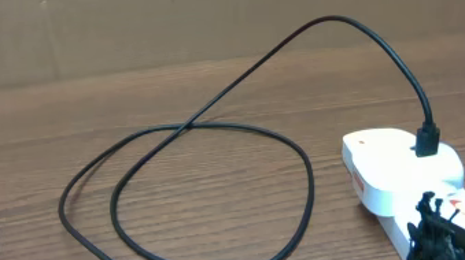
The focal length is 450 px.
Prompt: Is the white adapter located at 392,175 positioned to the left or right of the gripper in this frame?
(A) left
(B) right
Response: (B) right

Prompt: In gripper-forward terms, how far away is the white adapter located at 392,175 from the tips?
(A) 30 millimetres
(B) 172 millimetres
(C) 53 millimetres
(D) 96 millimetres
Response: (B) 172 millimetres

